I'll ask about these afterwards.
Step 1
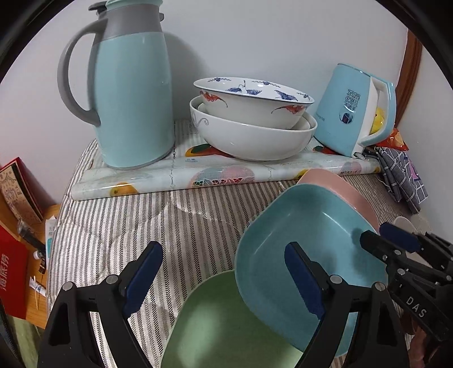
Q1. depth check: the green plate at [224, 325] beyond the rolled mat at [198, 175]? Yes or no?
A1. no

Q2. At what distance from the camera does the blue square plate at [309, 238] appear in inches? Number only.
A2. 5.9

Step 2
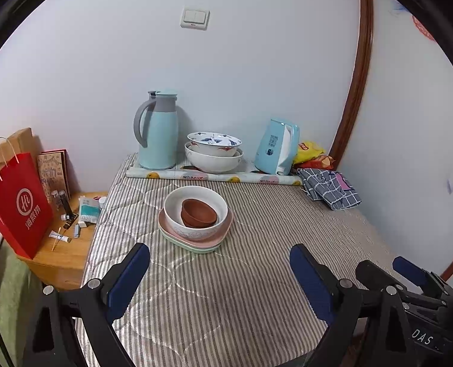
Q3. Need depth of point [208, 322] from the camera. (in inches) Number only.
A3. 8.9

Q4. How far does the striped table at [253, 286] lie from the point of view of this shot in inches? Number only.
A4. 11.7

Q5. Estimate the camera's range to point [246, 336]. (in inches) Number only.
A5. 8.4

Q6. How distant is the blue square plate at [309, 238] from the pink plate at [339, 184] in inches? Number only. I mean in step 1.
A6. 5.2

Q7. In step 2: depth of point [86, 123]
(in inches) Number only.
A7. 20.1

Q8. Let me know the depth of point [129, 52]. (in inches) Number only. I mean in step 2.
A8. 17.2

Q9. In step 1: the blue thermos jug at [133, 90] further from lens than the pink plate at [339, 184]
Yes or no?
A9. no

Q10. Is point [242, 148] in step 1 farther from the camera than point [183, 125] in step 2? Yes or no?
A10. no

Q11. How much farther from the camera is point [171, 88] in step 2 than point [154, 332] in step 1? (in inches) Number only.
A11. 17.5

